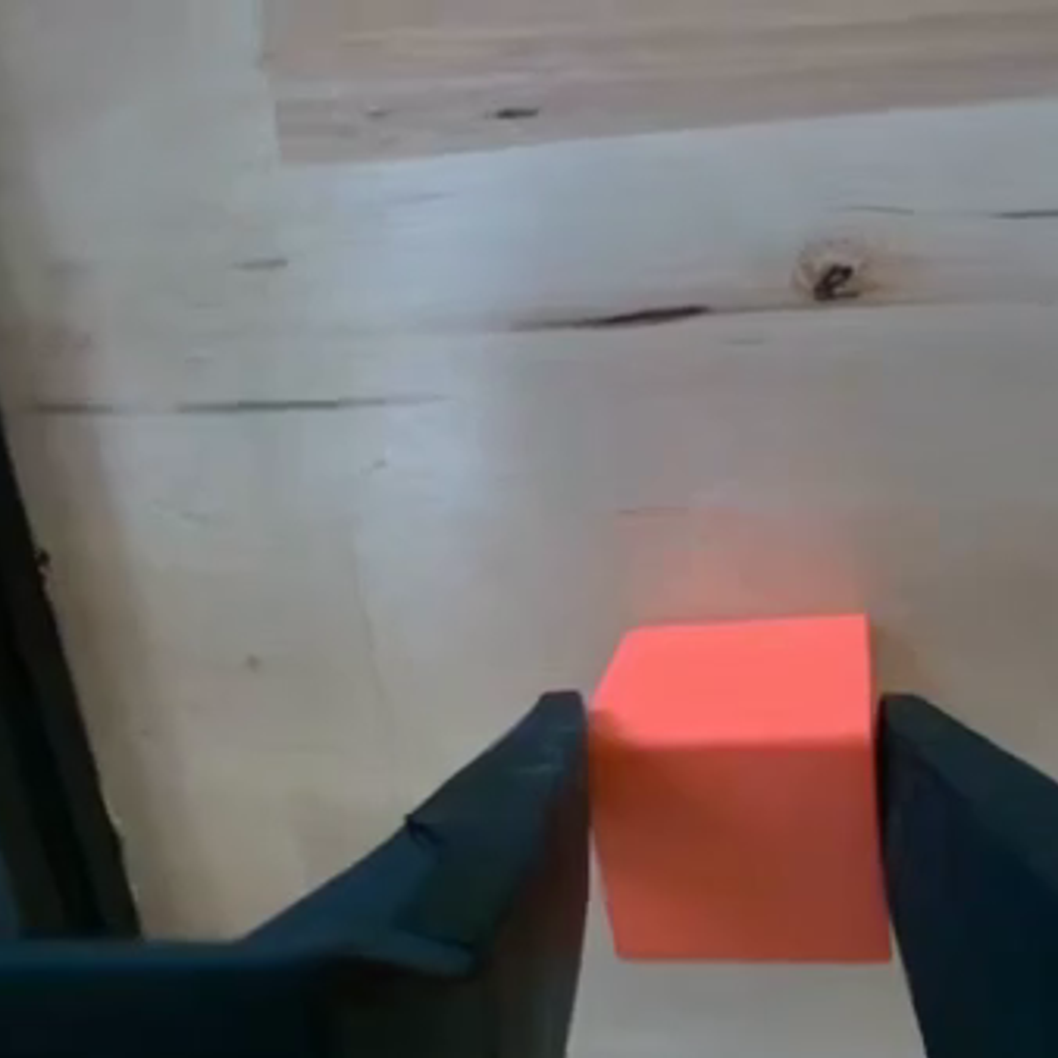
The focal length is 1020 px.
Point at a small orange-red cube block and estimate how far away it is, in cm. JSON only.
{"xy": [734, 708], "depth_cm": 10.2}
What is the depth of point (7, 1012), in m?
0.034
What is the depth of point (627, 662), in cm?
11.8
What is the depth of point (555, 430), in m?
0.124
